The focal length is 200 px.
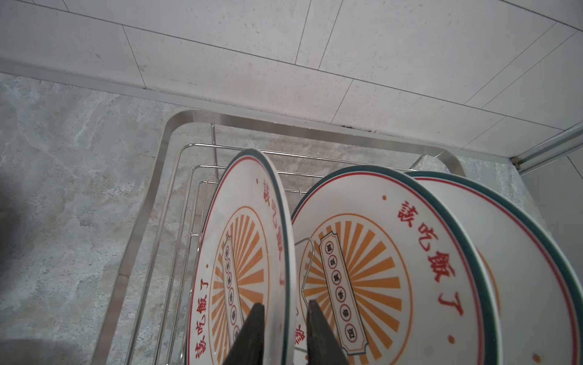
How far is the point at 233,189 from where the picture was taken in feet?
0.580

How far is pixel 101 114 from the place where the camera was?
29.0 cm

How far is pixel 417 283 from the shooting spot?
12.3 cm

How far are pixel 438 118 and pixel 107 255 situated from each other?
55.5 centimetres

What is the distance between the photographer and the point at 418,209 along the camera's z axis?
0.124 metres

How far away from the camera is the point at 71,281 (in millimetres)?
207

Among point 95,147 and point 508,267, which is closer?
point 508,267

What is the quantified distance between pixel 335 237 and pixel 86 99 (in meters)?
0.384

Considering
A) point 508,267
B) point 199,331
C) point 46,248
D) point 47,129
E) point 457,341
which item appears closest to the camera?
point 457,341

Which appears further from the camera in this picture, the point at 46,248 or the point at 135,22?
the point at 135,22

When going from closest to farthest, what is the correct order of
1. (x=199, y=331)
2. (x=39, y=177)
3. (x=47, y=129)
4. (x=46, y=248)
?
(x=199, y=331)
(x=46, y=248)
(x=39, y=177)
(x=47, y=129)

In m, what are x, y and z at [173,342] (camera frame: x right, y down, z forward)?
(-0.107, 0.134, 0.203)

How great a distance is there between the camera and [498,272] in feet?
0.418

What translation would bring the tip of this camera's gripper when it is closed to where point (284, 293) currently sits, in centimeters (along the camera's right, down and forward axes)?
(0.2, -1.8, -2.1)

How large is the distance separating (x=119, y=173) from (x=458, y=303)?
1.126 ft

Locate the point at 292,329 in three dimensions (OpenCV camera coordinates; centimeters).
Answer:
(0.4, 4.2, 6.9)

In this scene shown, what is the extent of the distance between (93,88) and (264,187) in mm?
359

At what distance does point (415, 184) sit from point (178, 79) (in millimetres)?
369

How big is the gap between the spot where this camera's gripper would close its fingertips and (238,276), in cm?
6.4

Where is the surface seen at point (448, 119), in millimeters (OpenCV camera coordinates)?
(319, -138, 389)

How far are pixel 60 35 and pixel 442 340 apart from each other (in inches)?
19.98

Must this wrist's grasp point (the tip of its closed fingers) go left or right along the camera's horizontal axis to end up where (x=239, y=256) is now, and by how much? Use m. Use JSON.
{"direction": "left", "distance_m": 0.030}

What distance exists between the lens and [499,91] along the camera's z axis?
339 mm

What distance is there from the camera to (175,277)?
228 mm

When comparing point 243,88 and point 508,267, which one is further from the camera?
point 243,88

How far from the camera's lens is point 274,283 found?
104 millimetres

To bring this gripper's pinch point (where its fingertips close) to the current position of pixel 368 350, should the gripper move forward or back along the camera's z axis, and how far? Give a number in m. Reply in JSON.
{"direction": "forward", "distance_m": 0.045}
